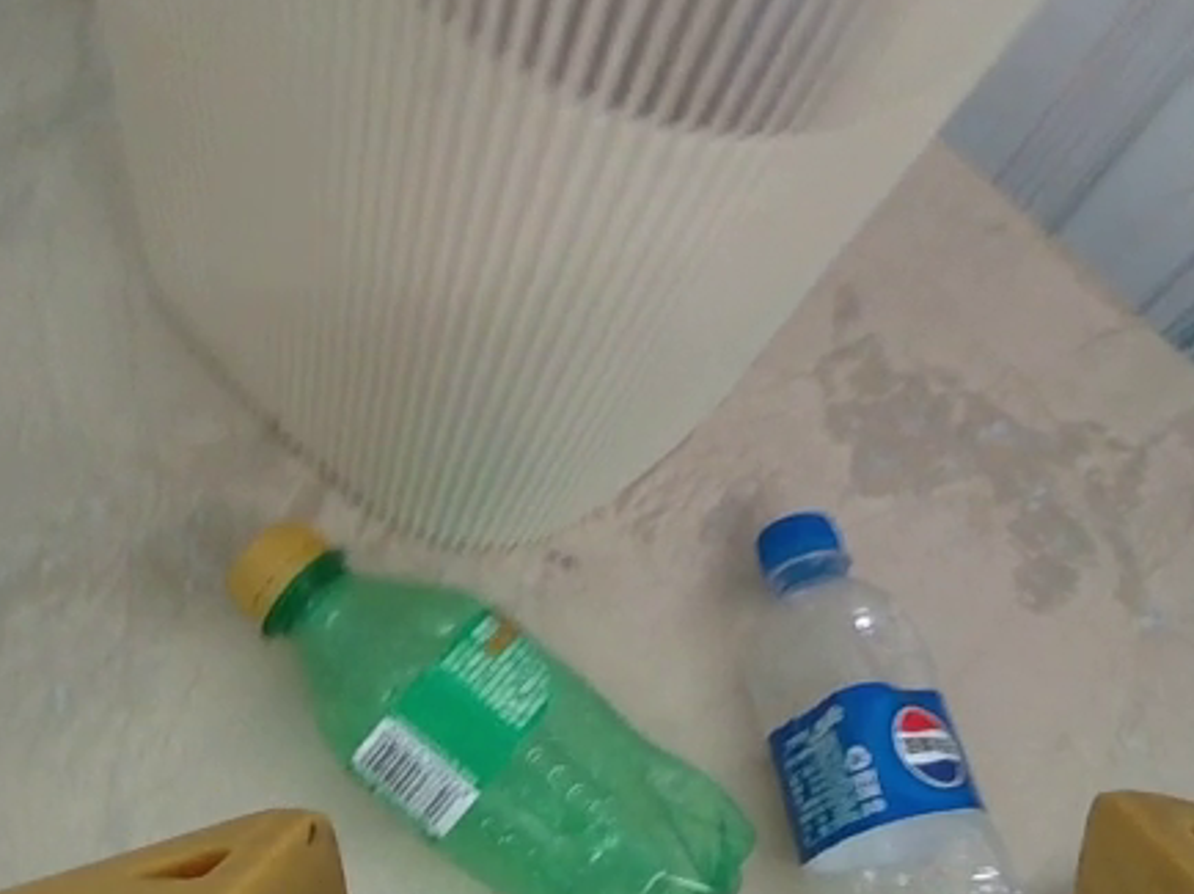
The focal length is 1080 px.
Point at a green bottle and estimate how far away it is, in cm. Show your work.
Position in the image: (444, 708)
Opposite edges: (412, 820), (546, 652)
Span in pixels = √((546 − 412)² + (820 − 652)²) = 215 px
Actual span ≈ 5.4 cm
Depth = focal length × actual span ÷ span in pixels = 1080 × 5.4 ÷ 215 = 27.1 cm
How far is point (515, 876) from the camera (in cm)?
27.1
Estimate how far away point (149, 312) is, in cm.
37.0
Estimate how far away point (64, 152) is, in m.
0.392
